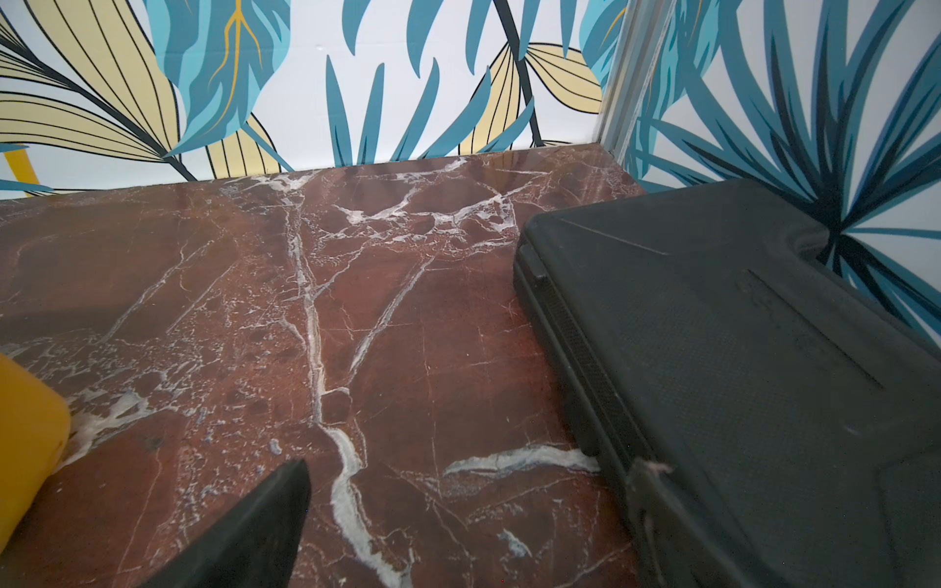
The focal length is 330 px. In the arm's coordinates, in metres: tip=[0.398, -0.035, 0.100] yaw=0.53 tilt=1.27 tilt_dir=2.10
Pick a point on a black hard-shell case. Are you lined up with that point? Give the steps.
Black hard-shell case: at (738, 356)
Going straight down, the gripper lands at: (463, 548)
Gap right in the image ≈ 0.123 m
Gap up in the image ≈ 0.055 m
Image right, in the arm's axes = (cos(yaw), sin(yaw)) = (cos(0.53), sin(0.53)) = (0.863, 0.506)
Image up, in the arm's axes = (-sin(yaw), cos(yaw)) = (-0.506, 0.863)
Move = gap right * image right + gap up * image up = 0.123 * (0.863, 0.506) + 0.055 * (-0.506, 0.863) = (0.078, 0.110) m
Target = tip + move = (0.398, -0.035) + (0.078, 0.110) = (0.476, 0.075) m
Distance to move = sqrt(0.078^2 + 0.110^2) = 0.135 m
Lined up (within 0.02 m)? 0.135 >= 0.02, so no
